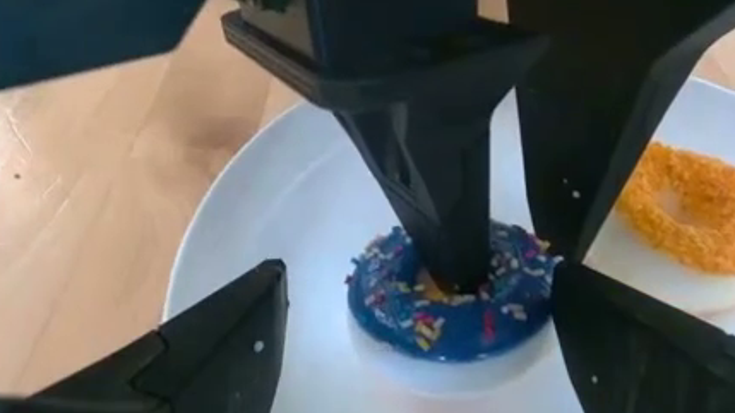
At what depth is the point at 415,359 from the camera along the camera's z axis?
0.109 metres

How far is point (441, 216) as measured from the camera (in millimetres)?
101

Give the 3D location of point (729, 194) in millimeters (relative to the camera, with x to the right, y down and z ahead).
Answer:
(93, -3, 143)

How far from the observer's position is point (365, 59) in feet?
0.238

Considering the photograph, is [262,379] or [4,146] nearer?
[262,379]

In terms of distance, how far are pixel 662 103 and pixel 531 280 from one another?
1.74 inches

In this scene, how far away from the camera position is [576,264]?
102 mm

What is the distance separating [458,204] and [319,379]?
6.0 cm

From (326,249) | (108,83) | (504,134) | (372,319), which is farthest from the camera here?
(108,83)

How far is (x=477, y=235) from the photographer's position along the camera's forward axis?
10.9cm

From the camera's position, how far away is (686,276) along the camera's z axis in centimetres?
13.4

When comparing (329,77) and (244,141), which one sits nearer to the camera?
(329,77)

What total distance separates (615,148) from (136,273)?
0.134 metres

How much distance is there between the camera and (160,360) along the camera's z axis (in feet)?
0.219

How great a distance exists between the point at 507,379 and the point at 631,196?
0.062 meters

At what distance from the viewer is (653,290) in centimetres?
13.9

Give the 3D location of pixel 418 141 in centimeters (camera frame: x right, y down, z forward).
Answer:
(0.8, -1.0, 8.9)

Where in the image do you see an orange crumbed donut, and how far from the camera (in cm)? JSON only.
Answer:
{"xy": [696, 215], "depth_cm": 14.2}

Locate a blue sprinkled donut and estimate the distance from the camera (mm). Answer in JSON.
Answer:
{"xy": [396, 317], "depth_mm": 113}
